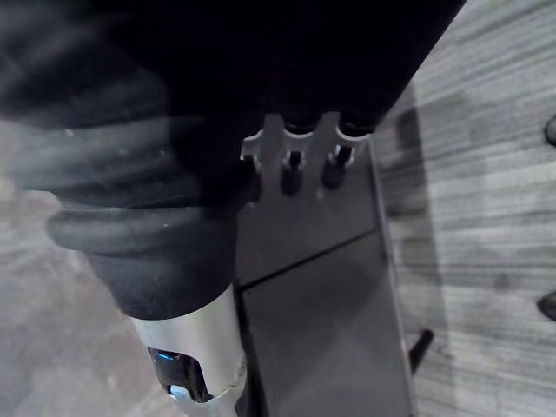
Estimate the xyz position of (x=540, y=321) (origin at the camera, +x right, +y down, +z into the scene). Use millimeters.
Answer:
(537, 204, 508)

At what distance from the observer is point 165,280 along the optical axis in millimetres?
65

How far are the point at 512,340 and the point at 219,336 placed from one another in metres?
0.740

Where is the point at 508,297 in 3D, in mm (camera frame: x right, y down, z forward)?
(495, 164, 539)

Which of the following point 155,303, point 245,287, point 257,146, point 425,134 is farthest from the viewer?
point 425,134

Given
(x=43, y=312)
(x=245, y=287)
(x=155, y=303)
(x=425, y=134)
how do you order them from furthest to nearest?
1. (x=425, y=134)
2. (x=43, y=312)
3. (x=245, y=287)
4. (x=155, y=303)

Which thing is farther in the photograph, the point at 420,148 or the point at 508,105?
the point at 420,148

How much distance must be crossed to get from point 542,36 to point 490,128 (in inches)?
6.45

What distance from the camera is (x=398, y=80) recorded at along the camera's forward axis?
0.078 m

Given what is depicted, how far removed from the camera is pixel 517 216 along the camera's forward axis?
505mm

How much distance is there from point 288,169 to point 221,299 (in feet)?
0.427

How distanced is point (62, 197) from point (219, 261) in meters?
0.037

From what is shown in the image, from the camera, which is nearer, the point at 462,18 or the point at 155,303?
the point at 155,303

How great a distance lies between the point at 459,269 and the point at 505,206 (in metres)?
0.166

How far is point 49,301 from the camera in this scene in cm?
45.5

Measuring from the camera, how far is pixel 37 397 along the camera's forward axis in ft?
1.462

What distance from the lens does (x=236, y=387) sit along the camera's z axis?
3.65 inches

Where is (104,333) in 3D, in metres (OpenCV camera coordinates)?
(-0.309, 0.213, 0.487)

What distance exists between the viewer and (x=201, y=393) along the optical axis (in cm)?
8.3

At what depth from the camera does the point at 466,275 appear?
0.589 metres

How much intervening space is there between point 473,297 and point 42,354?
0.866 meters

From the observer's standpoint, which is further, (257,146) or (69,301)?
(69,301)

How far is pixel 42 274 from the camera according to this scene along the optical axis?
0.450 metres
